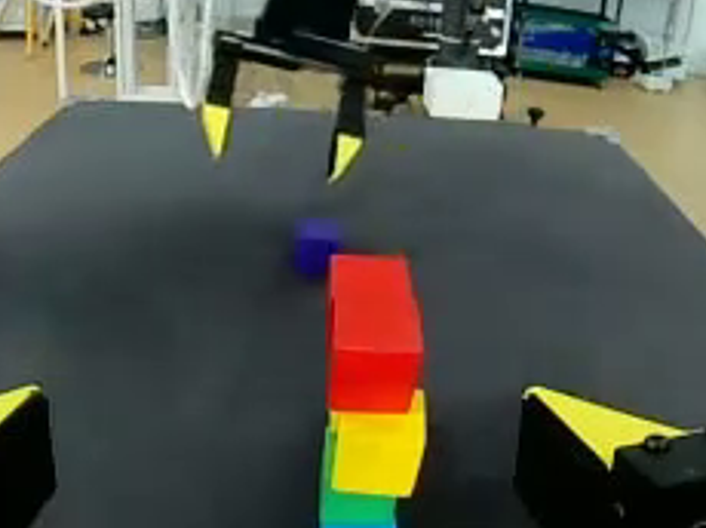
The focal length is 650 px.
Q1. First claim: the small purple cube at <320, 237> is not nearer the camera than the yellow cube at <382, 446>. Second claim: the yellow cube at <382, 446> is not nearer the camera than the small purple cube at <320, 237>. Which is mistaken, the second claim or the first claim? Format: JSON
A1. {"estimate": "the second claim"}

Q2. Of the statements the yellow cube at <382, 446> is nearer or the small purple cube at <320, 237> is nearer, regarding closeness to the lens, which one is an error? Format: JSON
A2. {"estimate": "the small purple cube is nearer"}

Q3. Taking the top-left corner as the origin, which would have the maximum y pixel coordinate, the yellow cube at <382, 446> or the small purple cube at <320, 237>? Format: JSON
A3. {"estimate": "the yellow cube"}

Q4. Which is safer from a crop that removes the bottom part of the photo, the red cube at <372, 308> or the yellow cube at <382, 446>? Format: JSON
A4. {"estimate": "the red cube"}

